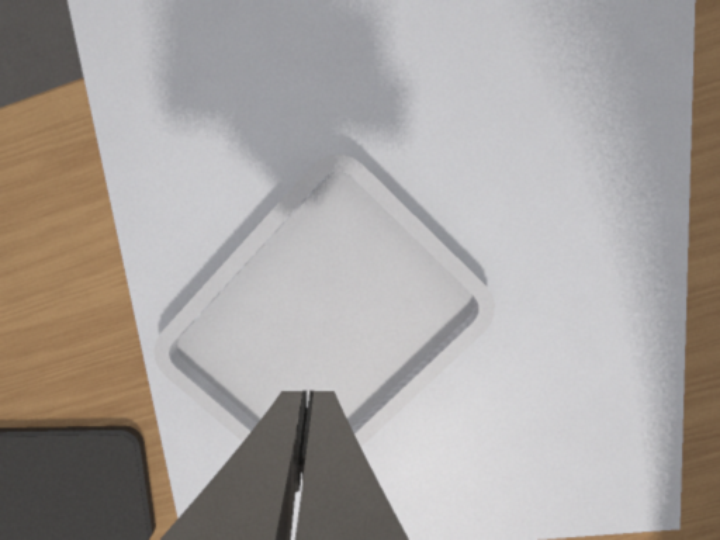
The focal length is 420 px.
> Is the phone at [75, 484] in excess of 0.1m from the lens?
yep
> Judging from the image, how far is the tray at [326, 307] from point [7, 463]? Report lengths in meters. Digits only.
0.213
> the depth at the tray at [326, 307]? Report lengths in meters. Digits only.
0.228
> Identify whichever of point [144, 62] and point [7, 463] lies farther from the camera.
point [7, 463]
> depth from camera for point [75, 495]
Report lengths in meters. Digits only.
0.249
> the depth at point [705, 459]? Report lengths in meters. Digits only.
0.243
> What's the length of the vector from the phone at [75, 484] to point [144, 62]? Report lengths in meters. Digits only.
0.243
